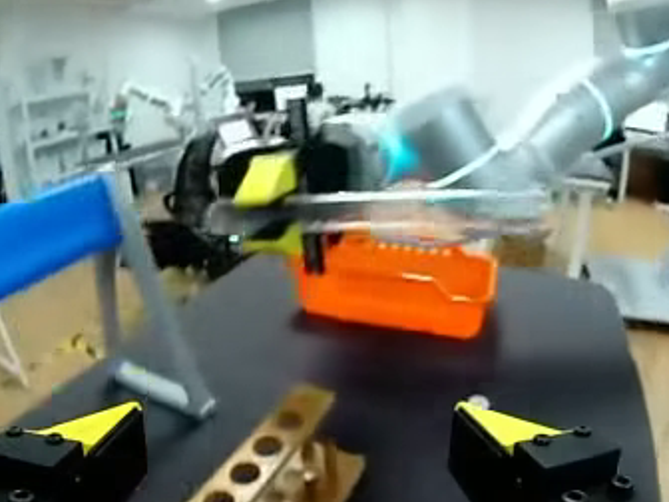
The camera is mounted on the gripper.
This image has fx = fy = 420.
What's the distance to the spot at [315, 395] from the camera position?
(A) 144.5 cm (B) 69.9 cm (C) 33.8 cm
(C)
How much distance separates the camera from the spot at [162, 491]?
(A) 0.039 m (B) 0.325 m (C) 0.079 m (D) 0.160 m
(B)
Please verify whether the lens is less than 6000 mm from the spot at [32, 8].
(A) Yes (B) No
(A)
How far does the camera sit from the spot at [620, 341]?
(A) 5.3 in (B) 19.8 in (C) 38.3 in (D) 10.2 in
(B)
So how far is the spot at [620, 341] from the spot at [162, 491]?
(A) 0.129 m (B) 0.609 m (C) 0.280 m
(B)
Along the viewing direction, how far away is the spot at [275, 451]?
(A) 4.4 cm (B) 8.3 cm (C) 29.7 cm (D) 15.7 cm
(C)
